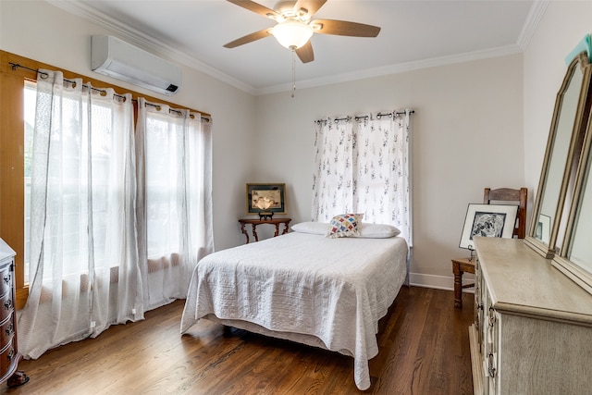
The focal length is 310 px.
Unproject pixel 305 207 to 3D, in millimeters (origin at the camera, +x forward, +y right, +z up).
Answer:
(4473, 140, -147)

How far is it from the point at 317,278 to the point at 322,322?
11.2 inches

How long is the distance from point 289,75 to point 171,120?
5.66 ft

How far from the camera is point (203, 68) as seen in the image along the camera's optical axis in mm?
3797

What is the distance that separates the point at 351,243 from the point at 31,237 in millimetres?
2631

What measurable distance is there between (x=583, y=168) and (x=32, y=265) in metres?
3.26

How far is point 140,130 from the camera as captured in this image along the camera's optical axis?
296cm

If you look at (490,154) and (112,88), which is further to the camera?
(490,154)

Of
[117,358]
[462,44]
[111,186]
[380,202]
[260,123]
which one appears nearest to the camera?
[117,358]

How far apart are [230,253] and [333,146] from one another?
226cm

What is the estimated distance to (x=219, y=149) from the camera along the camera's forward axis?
13.5ft

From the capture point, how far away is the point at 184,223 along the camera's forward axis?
3.40 meters

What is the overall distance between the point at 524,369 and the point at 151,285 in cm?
312

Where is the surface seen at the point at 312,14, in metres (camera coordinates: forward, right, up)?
(2.11, 0.11, 1.25)

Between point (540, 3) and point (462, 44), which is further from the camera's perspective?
point (462, 44)

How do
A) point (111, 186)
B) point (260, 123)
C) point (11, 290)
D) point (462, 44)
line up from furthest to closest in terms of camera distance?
point (260, 123), point (462, 44), point (111, 186), point (11, 290)

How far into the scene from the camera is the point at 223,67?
3.91 m

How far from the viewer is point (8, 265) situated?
1.74m

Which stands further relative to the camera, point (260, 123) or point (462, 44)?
point (260, 123)

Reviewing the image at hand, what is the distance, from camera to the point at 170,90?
10.6 ft

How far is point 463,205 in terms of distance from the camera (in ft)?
11.7

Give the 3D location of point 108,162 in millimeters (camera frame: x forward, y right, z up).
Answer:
(2709, -1638, 307)

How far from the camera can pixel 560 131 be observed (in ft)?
5.82
